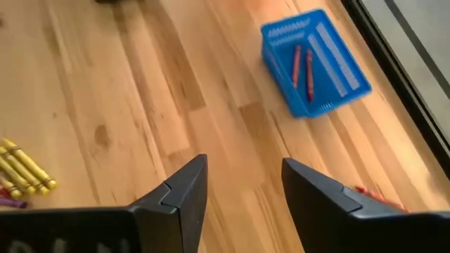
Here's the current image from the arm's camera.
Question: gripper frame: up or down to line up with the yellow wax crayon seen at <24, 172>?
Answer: down

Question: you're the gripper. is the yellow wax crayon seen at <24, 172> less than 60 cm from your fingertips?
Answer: yes

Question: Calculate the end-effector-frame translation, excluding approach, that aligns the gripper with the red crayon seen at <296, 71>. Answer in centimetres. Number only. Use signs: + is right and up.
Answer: +9.6, +1.0

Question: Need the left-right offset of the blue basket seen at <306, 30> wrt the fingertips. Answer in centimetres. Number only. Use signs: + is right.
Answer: +11.6

